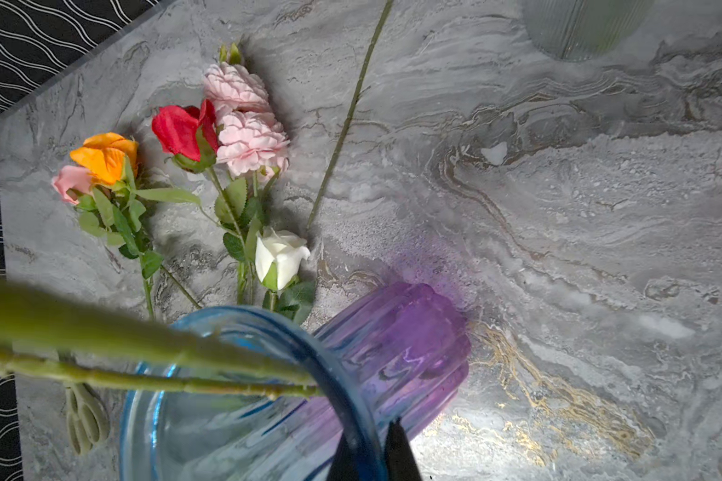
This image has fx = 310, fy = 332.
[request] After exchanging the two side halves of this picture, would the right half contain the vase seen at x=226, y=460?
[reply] Yes.
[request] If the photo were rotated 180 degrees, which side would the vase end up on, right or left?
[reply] Right.
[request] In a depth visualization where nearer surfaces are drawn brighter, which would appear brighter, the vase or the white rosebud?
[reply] The vase.
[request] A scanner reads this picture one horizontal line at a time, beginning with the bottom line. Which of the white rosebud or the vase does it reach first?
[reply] The vase.
